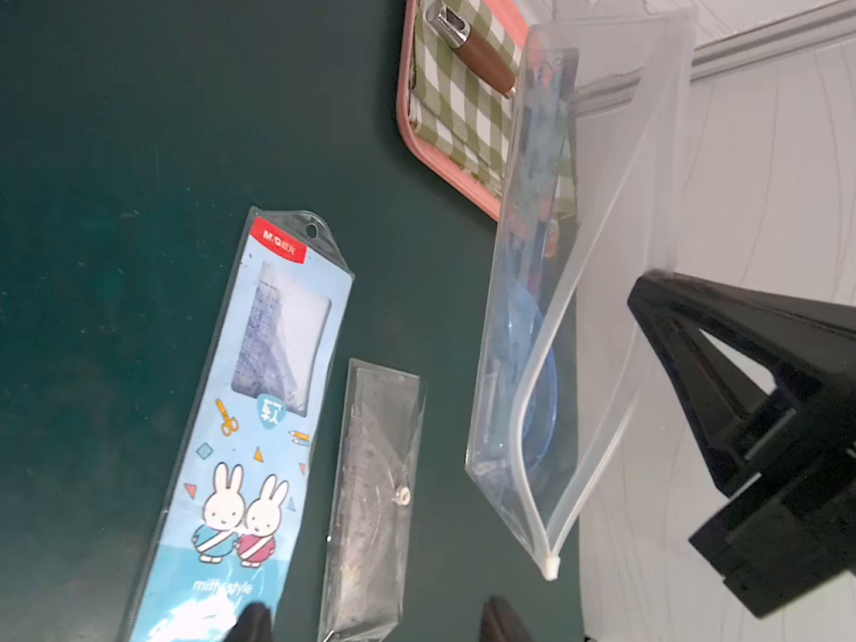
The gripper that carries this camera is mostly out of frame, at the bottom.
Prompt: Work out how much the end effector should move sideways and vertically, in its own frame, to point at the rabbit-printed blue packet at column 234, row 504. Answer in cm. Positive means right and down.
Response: -7, 11

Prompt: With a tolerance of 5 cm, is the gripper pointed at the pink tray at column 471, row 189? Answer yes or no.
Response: No

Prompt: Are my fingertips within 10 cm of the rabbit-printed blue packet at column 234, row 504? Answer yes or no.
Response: No

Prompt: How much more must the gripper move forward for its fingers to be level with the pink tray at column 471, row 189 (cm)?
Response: 41

